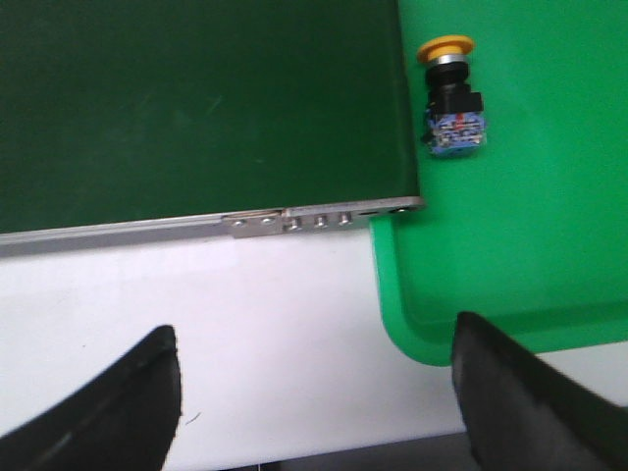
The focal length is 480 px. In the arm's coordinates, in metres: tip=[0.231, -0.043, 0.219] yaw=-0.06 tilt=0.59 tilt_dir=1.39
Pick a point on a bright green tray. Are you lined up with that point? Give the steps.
Bright green tray: pixel (517, 240)
Where the gripper would land: (298, 343)
Gap right in the image: about 0.154 m
Gap up in the image: about 0.066 m
Image right, in the arm's axes = (cos(yaw), sin(yaw)) = (cos(-0.06), sin(-0.06)) = (0.998, -0.060)
Image up, in the arm's axes = (-sin(yaw), cos(yaw)) = (0.060, 0.998)
Move = gap right * image right + gap up * image up = 0.154 * (0.998, -0.060) + 0.066 * (0.060, 0.998) = (0.158, 0.057) m
Target = tip + move = (0.231, -0.043) + (0.158, 0.057) = (0.389, 0.014) m
Length of the move = sqrt(0.158^2 + 0.057^2) = 0.168 m
Lined up (within 0.02 m)? 0.168 >= 0.02, so no
